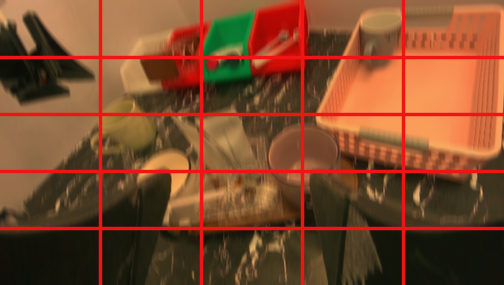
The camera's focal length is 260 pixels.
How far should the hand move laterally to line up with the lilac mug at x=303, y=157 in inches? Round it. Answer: Right 3 in.
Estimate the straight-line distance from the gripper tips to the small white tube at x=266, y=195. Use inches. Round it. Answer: 5 in.
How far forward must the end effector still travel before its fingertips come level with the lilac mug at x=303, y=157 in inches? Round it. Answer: 6 in.
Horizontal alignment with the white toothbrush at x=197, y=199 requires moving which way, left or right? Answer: Left.
